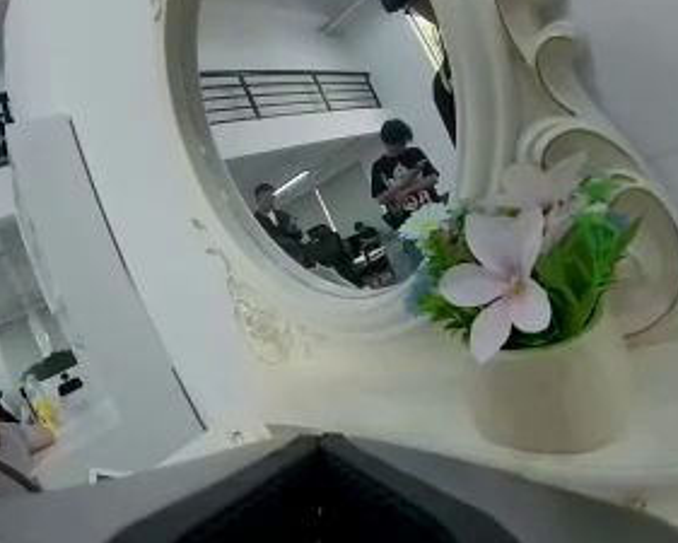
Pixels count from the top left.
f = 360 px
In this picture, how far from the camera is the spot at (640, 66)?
The spot at (640, 66) sits about 19.7 cm away.
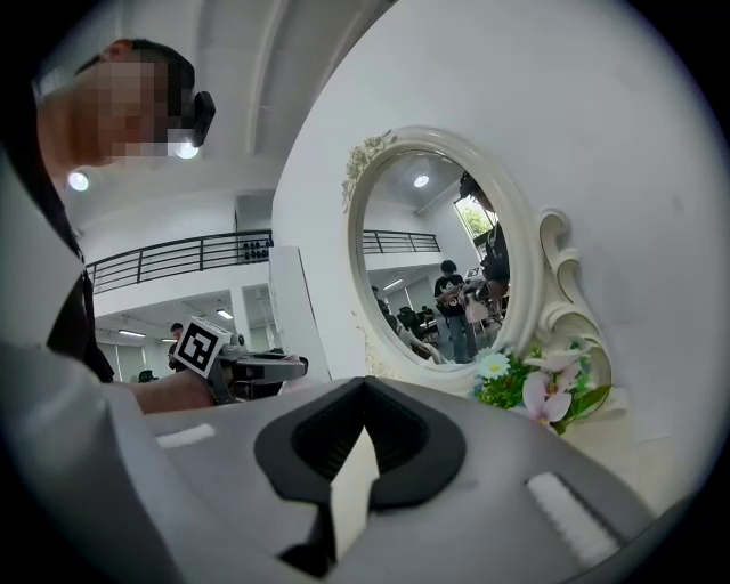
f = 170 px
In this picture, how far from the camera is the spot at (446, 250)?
The spot at (446, 250) sits about 34.3 cm away.
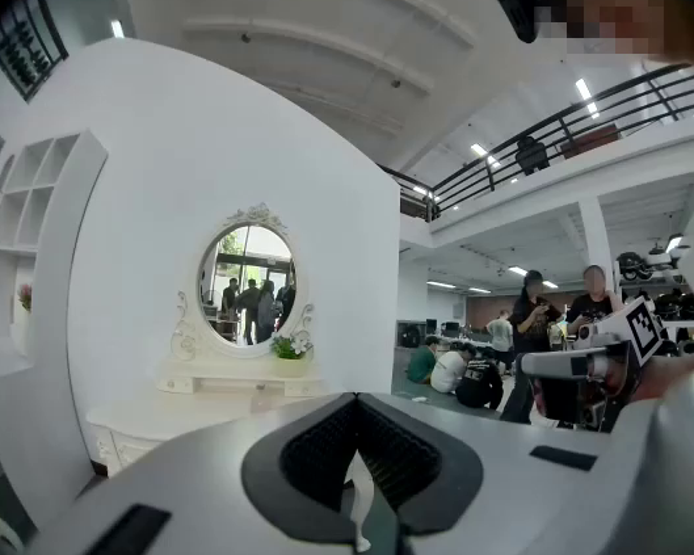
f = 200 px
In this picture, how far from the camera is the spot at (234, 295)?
The spot at (234, 295) sits about 86.9 cm away.
